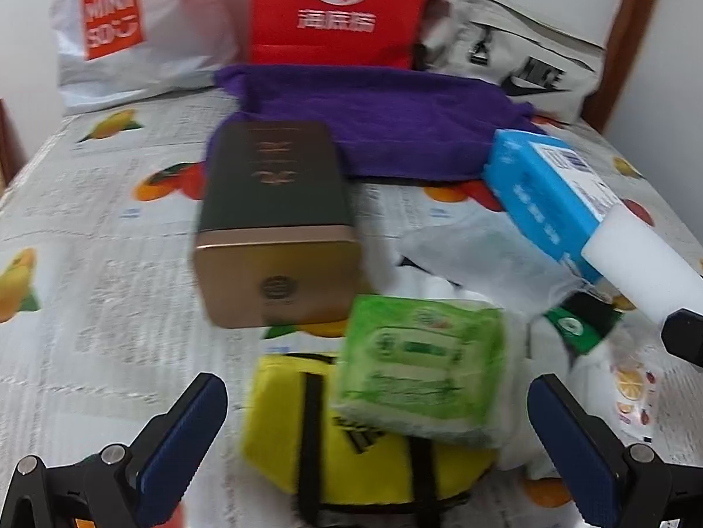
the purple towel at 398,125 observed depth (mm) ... 371
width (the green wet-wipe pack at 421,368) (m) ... 0.07
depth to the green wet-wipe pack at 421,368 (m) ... 0.13
